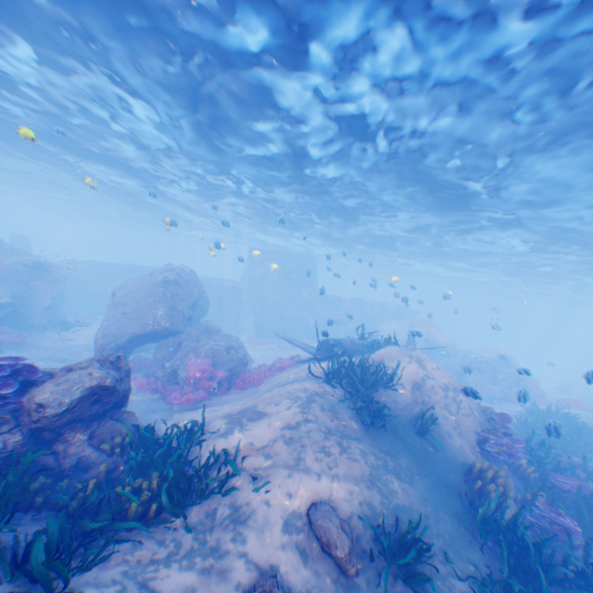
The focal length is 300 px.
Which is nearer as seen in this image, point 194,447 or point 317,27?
point 194,447

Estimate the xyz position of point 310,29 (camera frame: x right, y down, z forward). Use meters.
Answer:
(0.41, -7.64, 8.47)

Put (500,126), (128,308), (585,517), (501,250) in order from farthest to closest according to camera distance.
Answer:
1. (501,250)
2. (128,308)
3. (500,126)
4. (585,517)

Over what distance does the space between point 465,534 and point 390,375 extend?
174 inches

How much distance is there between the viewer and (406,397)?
1048 centimetres

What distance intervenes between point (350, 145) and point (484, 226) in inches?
538

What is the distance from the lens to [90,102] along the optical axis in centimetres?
1442

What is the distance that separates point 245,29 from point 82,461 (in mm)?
12329

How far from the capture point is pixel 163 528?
18.1 feet

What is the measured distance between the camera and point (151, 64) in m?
11.0

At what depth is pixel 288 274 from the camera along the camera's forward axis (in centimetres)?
3838

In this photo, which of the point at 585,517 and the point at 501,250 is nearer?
the point at 585,517

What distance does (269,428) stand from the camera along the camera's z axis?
7859 millimetres

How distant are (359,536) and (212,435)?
416 centimetres

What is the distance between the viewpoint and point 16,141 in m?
21.4

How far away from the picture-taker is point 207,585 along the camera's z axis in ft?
15.3

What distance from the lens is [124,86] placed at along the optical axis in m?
12.7

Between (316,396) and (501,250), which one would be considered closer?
(316,396)

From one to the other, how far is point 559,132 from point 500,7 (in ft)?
19.9

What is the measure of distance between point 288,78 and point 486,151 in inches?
348

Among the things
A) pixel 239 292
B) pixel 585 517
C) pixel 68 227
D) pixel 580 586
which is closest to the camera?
pixel 580 586

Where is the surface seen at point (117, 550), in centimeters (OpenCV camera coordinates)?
(-289, 410, 478)

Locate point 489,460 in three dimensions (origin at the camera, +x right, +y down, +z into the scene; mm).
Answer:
(6251, 5292, 9594)
